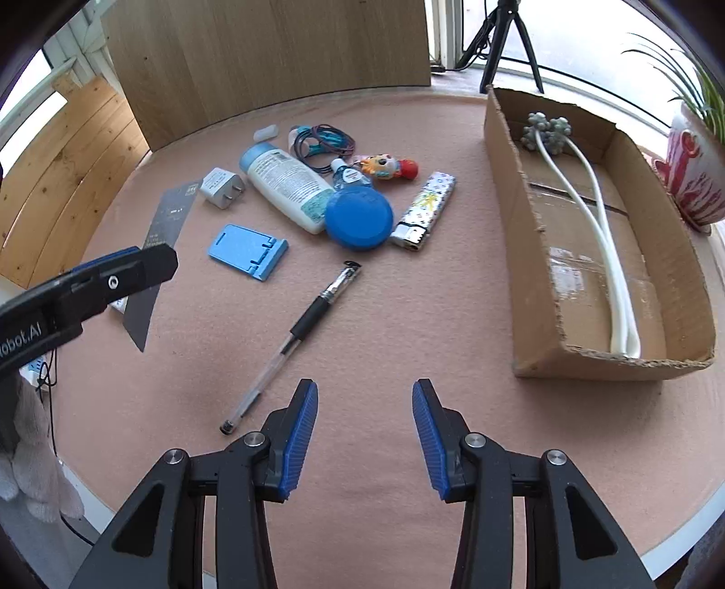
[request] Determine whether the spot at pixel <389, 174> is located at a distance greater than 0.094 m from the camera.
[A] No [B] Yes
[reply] [B]
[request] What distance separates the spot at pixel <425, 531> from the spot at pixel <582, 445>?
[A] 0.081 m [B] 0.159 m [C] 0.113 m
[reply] [C]
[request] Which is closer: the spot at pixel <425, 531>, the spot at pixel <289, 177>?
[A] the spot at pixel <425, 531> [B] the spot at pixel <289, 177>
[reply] [A]
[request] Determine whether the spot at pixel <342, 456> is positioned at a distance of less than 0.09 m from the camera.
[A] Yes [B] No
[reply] [B]
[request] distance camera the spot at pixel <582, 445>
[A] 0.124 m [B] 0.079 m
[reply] [A]
